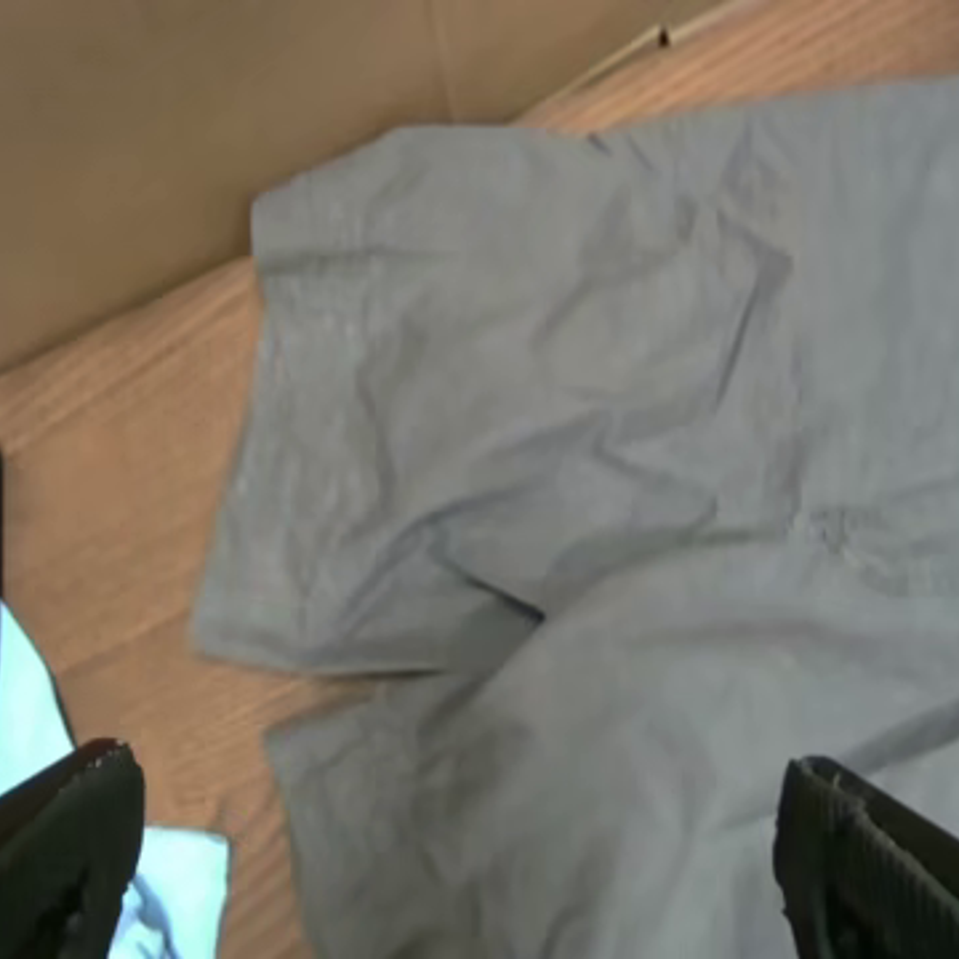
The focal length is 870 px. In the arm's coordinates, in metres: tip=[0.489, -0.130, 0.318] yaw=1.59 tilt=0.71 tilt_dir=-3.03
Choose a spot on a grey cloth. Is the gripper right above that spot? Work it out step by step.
Grey cloth: at (755, 464)
Spot straight below the gripper: (513, 721)
Offset right in the image ≈ 0.119 m
Offset up in the image ≈ 0.123 m
Image right, in the arm's axes = (cos(yaw), sin(yaw)) = (cos(1.59), sin(1.59)) = (-0.019, 1.000)
Image up, in the arm's axes = (-sin(yaw), cos(yaw)) = (-1.000, -0.019)
Move = offset right · image right + offset up · image up = 0.119 · (-0.019, 1.000) + 0.123 · (-1.000, -0.019) = (-0.125, 0.117) m
Goal = tip + move = (0.489, -0.130) + (-0.125, 0.117) = (0.364, -0.013) m
Length of the move = √((-0.125)² + 0.117²) = 0.171 m
Lined up (within 0.02 m)? 0.171 ≥ 0.02, so no
